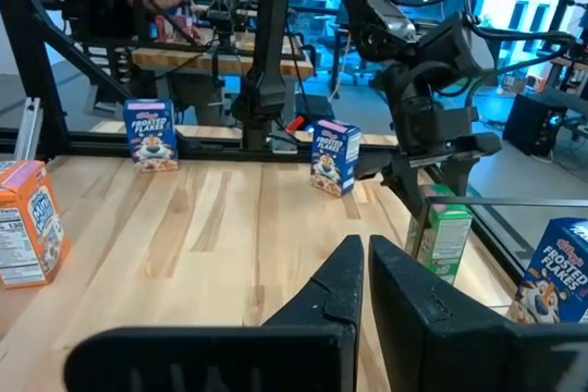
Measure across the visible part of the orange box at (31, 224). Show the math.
Actual size: about 13.4 cm
Endpoints: (31, 161), (31, 284)
Size in the image = 284 - 161 = 123 px
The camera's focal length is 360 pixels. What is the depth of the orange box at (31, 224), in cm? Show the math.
Distance = focal length * actual size / size in the image = 360 * 13.4 / 123 = 39.2 cm
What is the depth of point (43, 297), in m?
0.379
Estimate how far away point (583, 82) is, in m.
3.423
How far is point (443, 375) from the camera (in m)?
0.052
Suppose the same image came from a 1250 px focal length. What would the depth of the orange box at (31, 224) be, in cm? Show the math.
Distance = focal length * actual size / size in the image = 1250 * 13.4 / 123 = 136.2 cm
